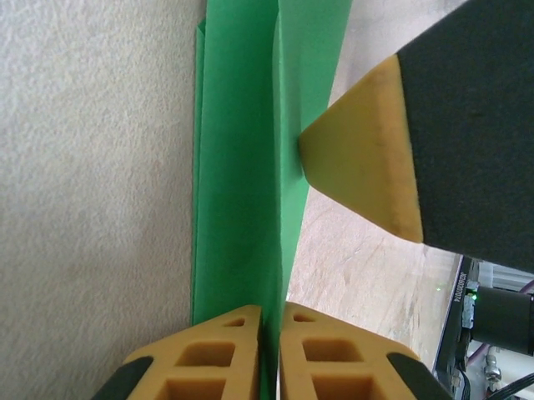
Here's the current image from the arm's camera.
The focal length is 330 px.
Relative to the gripper, how far over to the left or right is the paper plane @ <239, 167>? Reply in plain English.
Answer: Seen from the wrist camera, the paper plane @ <239, 167> is offset from the fingertips by 0.7 centimetres to the left.
How far forward along the gripper's pointing direction does the paper plane @ <239, 167> sit relative to the gripper's fingertips? Reply in plain English.
Answer: Looking down the gripper's axis, the fingertips are behind the paper plane @ <239, 167> by 1.2 centimetres.
up or down in the picture so the gripper points at the paper plane @ <239, 167>
Reply in plain English.
Answer: In the camera picture, the jaws need to travel toward the paper plane @ <239, 167> by going up.
